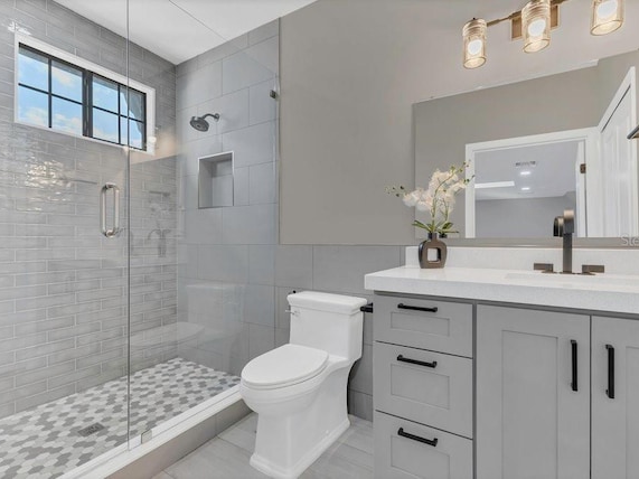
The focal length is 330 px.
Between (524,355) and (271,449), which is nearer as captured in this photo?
(524,355)

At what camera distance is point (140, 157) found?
7.11 ft

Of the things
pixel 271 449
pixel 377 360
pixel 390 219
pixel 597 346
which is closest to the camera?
pixel 597 346

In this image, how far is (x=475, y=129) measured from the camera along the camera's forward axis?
166 centimetres

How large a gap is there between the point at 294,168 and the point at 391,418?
1636 mm

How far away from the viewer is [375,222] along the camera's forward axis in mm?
1936

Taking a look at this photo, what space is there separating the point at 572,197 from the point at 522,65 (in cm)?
67

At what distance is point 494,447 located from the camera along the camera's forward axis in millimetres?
1049

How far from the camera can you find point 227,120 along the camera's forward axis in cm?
240

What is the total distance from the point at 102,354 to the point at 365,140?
2.24 m

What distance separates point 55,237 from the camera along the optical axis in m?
2.10

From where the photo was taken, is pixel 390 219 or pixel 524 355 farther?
pixel 390 219

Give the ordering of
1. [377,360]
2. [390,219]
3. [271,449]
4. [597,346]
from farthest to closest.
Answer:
[390,219], [271,449], [377,360], [597,346]

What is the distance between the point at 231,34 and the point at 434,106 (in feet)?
5.76

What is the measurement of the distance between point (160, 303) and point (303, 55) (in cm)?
195

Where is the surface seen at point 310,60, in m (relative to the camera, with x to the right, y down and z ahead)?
(-0.06, -1.21, 2.23)

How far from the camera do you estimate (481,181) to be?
1638mm

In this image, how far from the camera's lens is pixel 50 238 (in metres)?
2.08

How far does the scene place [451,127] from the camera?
171cm

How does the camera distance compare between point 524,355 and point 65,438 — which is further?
point 65,438

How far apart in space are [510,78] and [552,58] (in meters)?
0.17

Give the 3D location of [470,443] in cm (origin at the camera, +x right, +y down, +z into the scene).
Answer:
(51, 69, 109)

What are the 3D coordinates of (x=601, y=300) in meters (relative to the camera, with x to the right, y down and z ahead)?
(0.80, 0.17, 0.90)
